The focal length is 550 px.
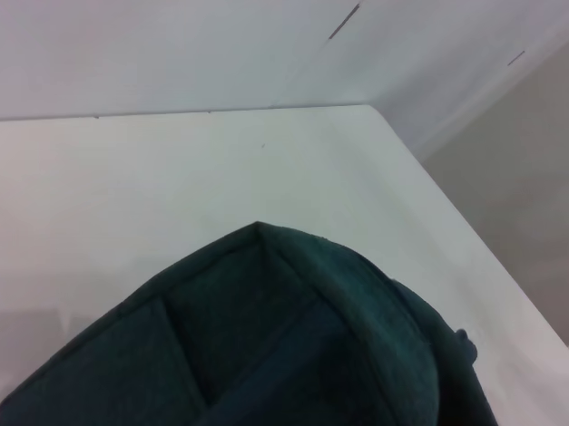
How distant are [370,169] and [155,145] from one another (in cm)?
30.9

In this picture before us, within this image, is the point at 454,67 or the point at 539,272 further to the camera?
the point at 539,272

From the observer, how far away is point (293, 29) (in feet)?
1.587

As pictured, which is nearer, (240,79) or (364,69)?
(240,79)

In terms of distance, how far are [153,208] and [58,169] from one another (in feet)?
0.237

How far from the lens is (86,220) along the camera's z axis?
371mm

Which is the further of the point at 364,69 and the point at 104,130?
the point at 364,69

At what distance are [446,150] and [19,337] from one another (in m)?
1.224

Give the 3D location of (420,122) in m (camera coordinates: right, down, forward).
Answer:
(0.258, -0.171, 1.057)

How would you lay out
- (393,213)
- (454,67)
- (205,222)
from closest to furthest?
(205,222)
(393,213)
(454,67)

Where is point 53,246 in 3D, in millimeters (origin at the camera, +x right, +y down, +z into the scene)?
(-143, 21, 344)

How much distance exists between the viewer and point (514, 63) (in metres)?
1.077

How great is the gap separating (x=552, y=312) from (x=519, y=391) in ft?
2.933

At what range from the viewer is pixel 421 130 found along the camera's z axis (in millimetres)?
1124

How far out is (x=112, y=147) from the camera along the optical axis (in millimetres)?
427

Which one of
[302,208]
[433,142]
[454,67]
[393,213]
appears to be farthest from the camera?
[433,142]

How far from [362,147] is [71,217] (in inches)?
16.75

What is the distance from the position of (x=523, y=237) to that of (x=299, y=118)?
930 mm

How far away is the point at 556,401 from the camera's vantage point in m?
0.643

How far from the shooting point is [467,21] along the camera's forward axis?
71.7cm

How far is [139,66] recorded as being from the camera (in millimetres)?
407

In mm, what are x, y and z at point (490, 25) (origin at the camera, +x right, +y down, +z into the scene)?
(287, -262, 784)

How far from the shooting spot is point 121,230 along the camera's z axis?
385 millimetres
